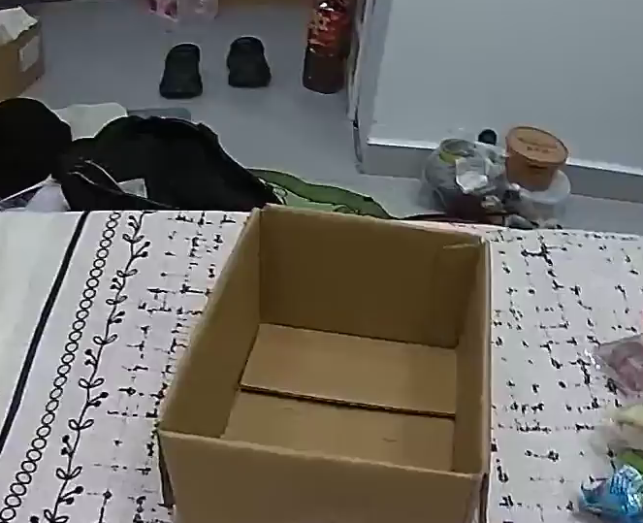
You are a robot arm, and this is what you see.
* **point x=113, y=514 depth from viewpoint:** 15.2 inches
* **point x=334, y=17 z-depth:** 72.5 inches
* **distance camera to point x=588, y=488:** 16.5 inches
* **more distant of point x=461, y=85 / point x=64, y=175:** point x=461, y=85
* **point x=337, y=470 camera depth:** 12.3 inches
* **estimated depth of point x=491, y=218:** 58.6 inches
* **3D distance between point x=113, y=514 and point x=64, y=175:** 35.6 inches
